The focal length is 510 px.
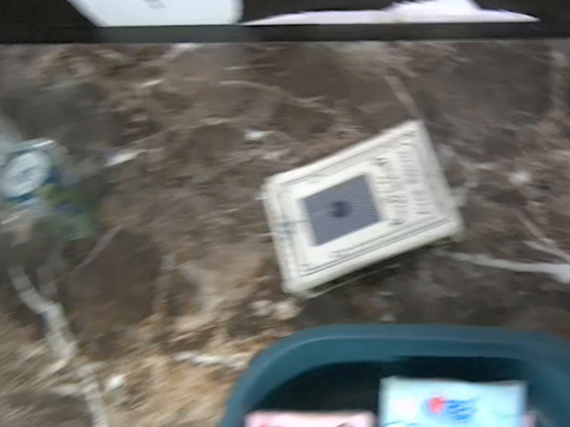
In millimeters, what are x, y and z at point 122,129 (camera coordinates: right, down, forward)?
(-113, -52, 368)

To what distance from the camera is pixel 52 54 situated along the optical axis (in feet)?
1.364

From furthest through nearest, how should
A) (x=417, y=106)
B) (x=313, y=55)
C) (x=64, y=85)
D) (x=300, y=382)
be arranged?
1. (x=64, y=85)
2. (x=313, y=55)
3. (x=417, y=106)
4. (x=300, y=382)

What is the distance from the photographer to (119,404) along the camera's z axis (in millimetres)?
290

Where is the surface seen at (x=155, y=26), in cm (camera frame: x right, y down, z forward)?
(-10.2, -13.7, 43.1)

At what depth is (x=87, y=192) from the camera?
13.14 inches

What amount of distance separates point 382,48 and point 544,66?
0.318ft

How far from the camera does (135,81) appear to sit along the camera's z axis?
0.382 m

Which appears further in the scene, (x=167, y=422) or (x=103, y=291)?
(x=103, y=291)

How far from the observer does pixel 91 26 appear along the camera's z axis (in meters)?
0.452

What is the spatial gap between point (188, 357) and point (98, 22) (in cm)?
29.0

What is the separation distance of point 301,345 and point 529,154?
6.60 inches

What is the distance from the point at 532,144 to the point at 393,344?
0.149m

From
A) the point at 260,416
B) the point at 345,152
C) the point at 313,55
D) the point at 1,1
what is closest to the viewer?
the point at 260,416

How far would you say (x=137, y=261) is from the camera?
1.063 feet

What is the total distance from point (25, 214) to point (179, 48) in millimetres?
155

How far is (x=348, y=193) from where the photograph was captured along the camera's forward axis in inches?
10.94

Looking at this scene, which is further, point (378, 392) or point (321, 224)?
point (321, 224)

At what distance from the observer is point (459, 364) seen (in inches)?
8.03

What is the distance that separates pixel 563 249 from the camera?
10.04 inches

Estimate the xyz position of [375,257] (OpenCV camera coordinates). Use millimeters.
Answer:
(47, 23, 261)

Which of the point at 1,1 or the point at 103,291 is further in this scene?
the point at 1,1

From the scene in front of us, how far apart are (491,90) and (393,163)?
0.079 metres
